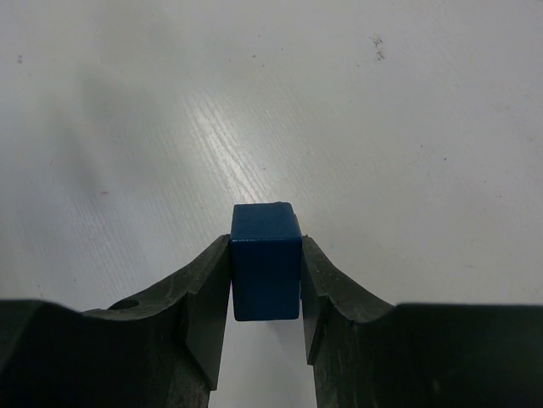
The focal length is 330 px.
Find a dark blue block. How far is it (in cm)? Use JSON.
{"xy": [266, 235], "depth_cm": 13.6}
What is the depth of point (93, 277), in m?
0.263
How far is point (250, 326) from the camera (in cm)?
25.1
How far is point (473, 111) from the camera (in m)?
0.288
